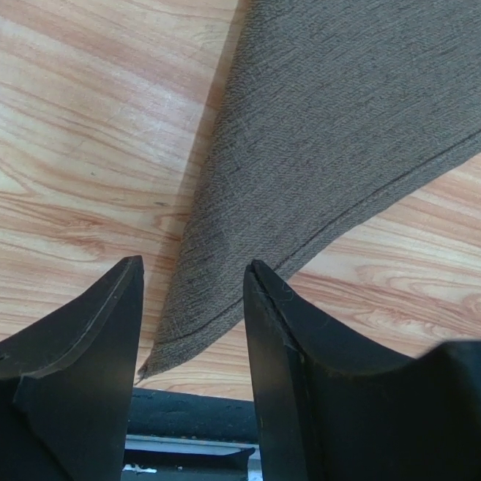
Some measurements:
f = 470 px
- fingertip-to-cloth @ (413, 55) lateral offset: Right: 8.9cm
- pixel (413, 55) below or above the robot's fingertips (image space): Above
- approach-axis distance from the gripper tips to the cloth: 9.0cm
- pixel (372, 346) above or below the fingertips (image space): Below
